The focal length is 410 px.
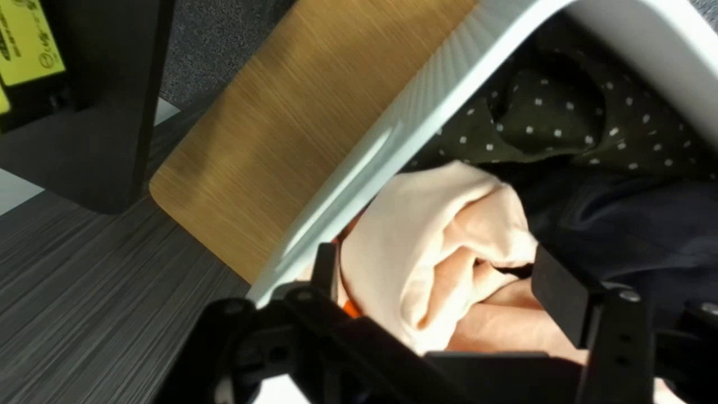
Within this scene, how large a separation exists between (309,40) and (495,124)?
14.9cm

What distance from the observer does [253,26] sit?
36.85 inches

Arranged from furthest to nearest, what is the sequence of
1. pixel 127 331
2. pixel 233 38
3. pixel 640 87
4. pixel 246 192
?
pixel 233 38 > pixel 127 331 > pixel 246 192 > pixel 640 87

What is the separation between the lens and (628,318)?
9.5 cm

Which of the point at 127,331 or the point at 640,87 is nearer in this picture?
the point at 640,87

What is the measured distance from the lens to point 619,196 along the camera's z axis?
0.761ft

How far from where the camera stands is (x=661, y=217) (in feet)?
0.73

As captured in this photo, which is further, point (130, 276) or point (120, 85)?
point (130, 276)

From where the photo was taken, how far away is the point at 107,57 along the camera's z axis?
208 mm

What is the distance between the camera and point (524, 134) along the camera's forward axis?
0.22 meters

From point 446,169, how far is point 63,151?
0.23 m

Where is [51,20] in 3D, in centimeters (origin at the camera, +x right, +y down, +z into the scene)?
(-15.0, -9.0, 20.1)

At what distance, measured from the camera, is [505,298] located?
1.007ft

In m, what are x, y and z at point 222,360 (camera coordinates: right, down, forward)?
(-0.030, 0.033, 0.088)

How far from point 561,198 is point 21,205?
56.5 cm

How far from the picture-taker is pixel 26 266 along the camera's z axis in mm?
438

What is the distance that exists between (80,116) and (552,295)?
25.3cm
